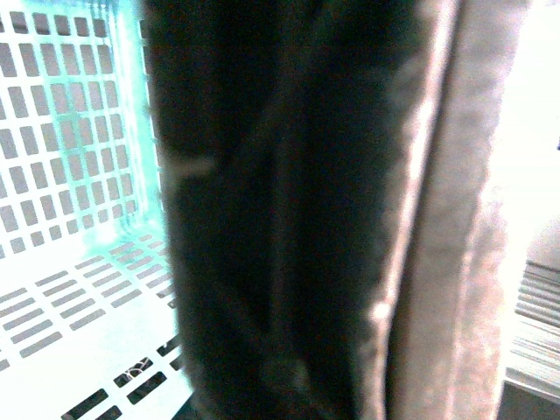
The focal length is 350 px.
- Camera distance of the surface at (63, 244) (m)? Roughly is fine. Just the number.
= 0.28
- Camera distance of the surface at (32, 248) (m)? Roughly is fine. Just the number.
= 0.26
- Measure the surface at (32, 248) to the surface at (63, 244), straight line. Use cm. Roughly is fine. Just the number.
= 2
